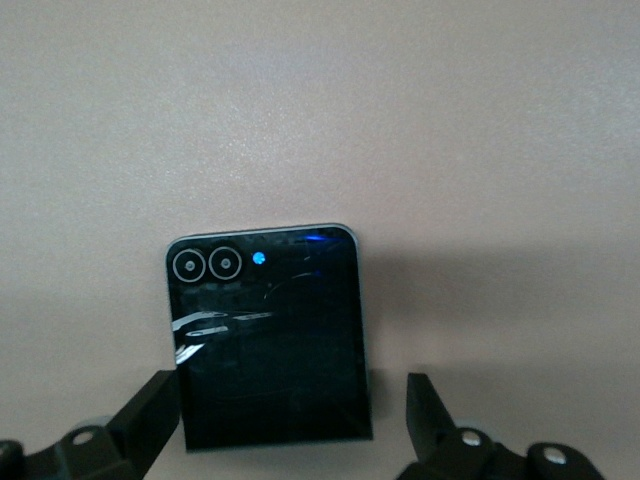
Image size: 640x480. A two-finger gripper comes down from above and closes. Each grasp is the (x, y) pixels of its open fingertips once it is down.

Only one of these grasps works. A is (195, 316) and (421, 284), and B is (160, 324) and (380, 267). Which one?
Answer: B

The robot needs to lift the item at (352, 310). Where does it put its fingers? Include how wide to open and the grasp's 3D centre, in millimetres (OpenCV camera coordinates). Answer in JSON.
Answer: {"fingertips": [[160, 343], [386, 326]], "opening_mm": 90, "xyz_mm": [-20, 37, 153]}

